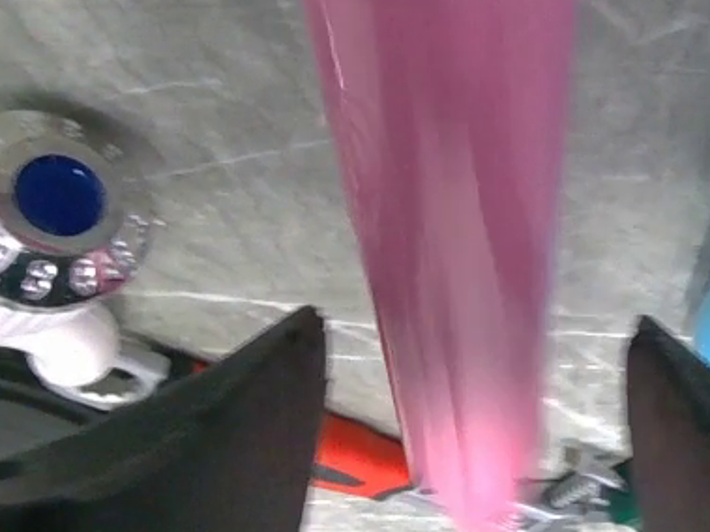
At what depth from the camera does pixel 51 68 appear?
0.521 feet

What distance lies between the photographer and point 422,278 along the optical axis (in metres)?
0.142

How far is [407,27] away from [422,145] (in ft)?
0.066

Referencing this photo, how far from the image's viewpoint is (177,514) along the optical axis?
8.5 cm

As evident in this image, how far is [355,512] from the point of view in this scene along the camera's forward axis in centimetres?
37.6

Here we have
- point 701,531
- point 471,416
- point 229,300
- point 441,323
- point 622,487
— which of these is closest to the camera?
point 701,531

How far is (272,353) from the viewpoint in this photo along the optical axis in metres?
0.119

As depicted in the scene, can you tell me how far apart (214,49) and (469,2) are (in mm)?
64

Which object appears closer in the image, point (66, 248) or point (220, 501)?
point (220, 501)

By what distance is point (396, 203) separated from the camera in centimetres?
13.0

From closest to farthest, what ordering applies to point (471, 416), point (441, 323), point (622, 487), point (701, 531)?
point (701, 531) < point (441, 323) < point (471, 416) < point (622, 487)

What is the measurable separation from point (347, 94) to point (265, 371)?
0.135 feet

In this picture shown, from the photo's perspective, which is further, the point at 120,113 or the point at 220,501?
the point at 120,113

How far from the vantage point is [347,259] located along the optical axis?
206mm

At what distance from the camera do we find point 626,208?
0.182 m

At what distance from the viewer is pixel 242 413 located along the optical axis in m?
0.103

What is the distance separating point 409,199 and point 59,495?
0.072 meters

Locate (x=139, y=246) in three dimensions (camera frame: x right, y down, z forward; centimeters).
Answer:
(-4.0, -0.4, 16.7)

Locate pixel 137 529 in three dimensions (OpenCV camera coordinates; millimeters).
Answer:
(-19, 23, 77)

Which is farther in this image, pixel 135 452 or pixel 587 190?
pixel 587 190

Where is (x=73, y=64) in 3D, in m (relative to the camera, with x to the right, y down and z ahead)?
(-0.050, -0.037, 0.158)

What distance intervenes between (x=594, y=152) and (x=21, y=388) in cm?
17.5

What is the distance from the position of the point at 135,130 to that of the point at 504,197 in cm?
8.1
